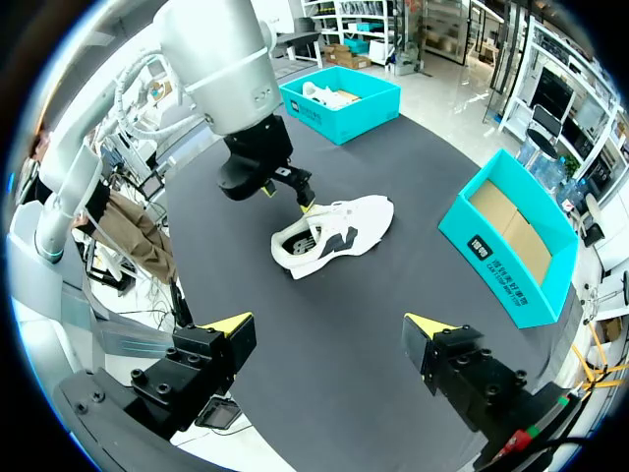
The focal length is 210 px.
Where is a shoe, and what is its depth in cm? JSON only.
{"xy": [334, 233], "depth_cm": 40.6}
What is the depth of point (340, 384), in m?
0.356
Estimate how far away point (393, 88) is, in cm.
56.4
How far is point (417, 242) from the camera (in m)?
0.459
